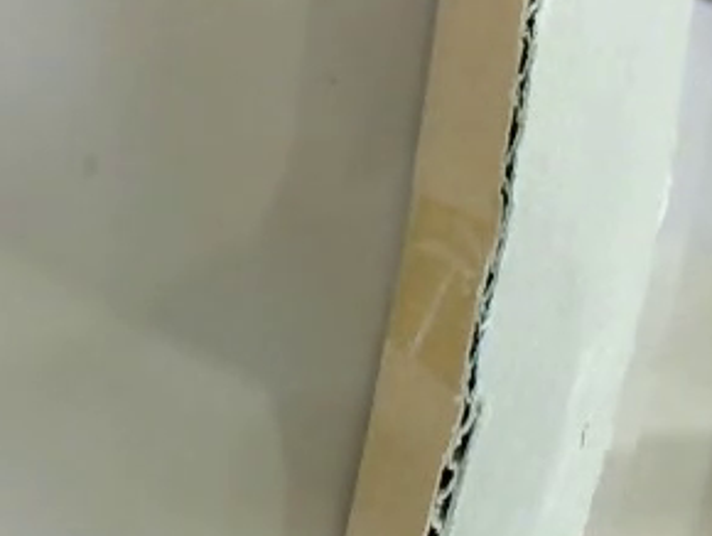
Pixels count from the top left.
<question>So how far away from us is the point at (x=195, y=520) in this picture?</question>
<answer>That's 27.3 centimetres.</answer>
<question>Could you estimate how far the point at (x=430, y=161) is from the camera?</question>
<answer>That's 27.1 centimetres.</answer>
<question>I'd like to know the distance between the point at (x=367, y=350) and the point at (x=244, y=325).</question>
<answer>It's about 4.4 centimetres.</answer>
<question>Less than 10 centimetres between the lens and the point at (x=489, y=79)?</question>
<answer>no</answer>
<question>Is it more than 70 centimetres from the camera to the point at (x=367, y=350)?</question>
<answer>no</answer>
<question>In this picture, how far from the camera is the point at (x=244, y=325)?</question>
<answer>The depth is 26.5 centimetres.</answer>
